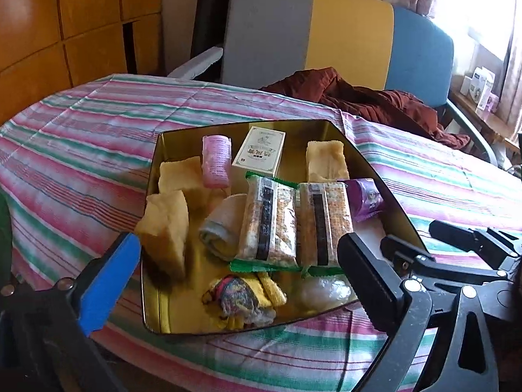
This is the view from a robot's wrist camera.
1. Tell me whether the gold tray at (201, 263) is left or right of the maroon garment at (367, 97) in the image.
left
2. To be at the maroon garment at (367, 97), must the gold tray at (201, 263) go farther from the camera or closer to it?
farther
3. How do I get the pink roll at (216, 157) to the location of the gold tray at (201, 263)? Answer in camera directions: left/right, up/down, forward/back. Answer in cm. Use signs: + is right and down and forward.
-1.2, 11.1, -5.5
